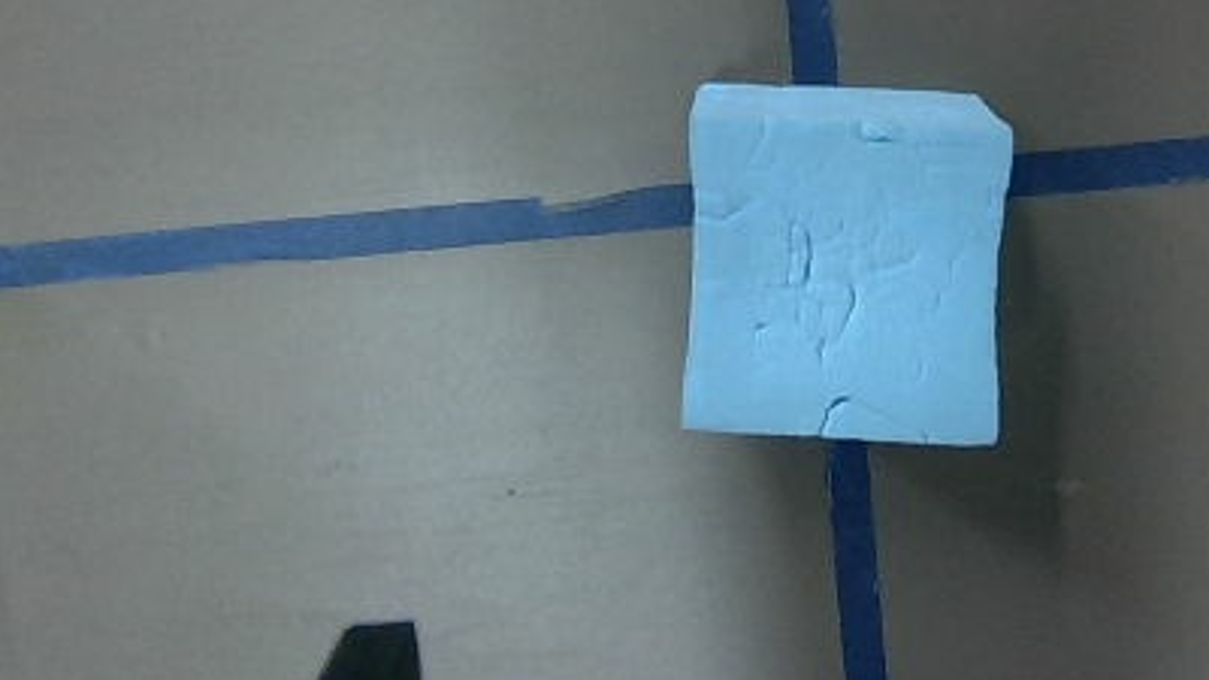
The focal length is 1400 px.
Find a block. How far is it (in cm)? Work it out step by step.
Pixel: (847, 200)
Edges: (696, 257), (995, 270)
Span in pixels = √((995 − 696)² + (270 − 257)²) = 299 px
True span ≈ 5.4 cm
Depth = focal length × true span ÷ span in pixels = 1400 × 5.4 ÷ 299 = 25.3 cm
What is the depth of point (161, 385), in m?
0.326
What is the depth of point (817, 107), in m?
0.269
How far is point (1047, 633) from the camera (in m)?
0.327
